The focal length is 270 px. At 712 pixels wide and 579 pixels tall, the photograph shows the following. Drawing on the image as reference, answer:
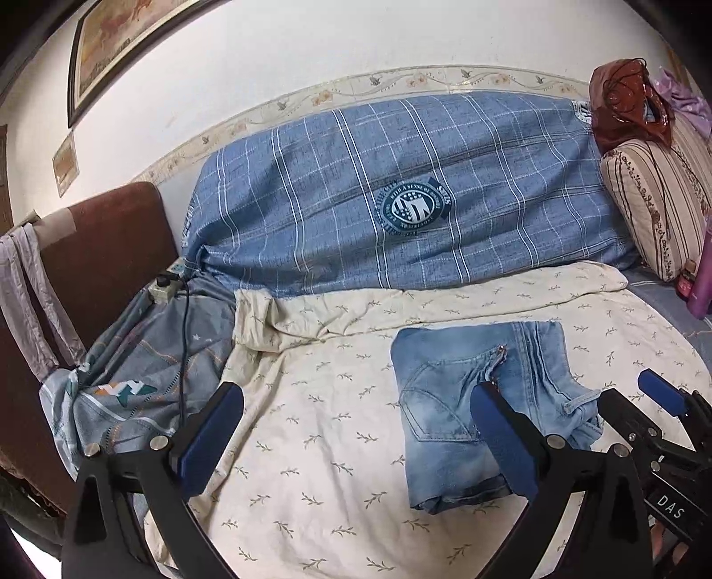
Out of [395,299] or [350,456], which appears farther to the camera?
[395,299]

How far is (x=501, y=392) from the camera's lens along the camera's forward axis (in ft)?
0.768

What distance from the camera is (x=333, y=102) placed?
656 mm

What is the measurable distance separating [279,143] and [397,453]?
61.9 centimetres

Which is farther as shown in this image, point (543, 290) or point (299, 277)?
point (299, 277)

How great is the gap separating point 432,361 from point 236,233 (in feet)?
1.630

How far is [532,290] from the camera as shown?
0.422 meters

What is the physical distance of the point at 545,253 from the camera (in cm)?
44.2

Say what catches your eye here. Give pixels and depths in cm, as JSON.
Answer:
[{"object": "pants", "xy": [445, 401], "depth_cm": 24.8}]

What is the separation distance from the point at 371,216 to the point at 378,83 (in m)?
0.504

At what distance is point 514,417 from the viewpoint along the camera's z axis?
76 millimetres

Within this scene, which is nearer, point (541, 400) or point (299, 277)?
point (541, 400)

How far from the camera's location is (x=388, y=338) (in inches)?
17.44

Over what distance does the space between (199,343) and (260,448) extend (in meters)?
0.234

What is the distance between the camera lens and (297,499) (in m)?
0.236

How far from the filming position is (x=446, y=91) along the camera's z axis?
60.9 centimetres

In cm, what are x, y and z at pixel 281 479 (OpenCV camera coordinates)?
(-8.6, 20.0, 26.4)

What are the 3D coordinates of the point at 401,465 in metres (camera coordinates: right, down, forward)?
(0.049, 0.166, 0.249)
